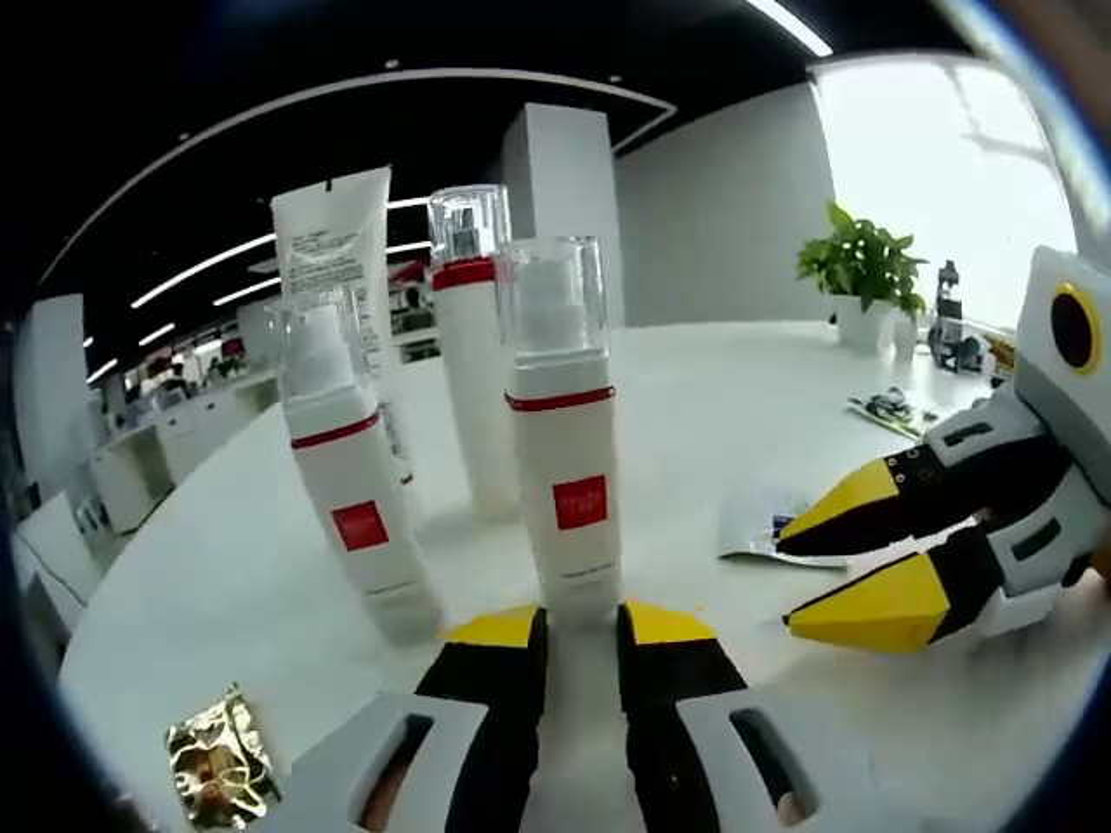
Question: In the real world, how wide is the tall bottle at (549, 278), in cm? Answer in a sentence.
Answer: To fit around the tall bottle at (549, 278), the fingers should spread 2.7 centimeters.

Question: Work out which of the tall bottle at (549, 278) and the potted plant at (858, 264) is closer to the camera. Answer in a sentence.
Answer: The nearer to the camera, of the tall bottle at (549, 278) and the potted plant at (858, 264), is the tall bottle.

